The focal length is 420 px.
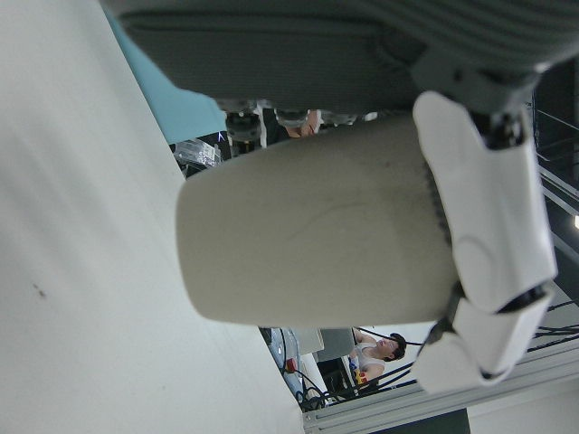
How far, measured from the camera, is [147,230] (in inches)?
15.44

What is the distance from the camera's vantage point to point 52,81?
0.316 m

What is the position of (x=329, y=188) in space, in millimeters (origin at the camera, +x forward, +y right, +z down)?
(109, 10, -7)

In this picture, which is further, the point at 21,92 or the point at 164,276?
the point at 164,276

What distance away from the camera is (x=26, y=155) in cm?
26.3

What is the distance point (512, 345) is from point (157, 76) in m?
0.488

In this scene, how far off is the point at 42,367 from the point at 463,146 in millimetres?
240

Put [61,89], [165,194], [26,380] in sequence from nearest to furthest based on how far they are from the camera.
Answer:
[26,380]
[61,89]
[165,194]

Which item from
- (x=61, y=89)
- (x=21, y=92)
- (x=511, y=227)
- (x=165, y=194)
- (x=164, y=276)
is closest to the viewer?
(x=511, y=227)

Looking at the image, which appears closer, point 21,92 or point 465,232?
point 465,232

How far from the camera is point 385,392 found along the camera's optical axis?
0.749m

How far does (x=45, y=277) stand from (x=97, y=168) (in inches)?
4.75

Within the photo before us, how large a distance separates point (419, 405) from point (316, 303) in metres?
0.729

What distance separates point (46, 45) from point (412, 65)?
13.44 inches

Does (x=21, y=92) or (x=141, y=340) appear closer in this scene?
(x=21, y=92)

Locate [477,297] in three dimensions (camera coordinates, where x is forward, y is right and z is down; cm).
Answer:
(8.4, 3.7, 1.6)

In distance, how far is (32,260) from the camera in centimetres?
23.9

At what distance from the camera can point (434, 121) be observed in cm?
7.7

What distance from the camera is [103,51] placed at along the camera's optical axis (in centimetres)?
42.1

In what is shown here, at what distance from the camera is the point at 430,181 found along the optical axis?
10.3cm

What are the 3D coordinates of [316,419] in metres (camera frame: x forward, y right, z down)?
(0.750, 0.045, 0.366)

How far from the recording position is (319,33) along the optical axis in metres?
0.073

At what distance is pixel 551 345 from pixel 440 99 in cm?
80.5
